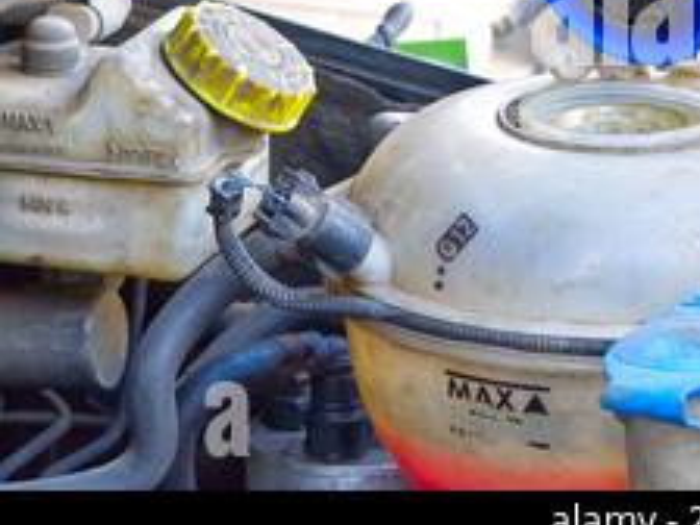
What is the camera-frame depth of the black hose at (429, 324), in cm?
128.4
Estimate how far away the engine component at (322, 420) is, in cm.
132.6
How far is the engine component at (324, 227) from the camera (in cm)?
128.6
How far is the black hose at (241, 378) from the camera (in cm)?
133.4
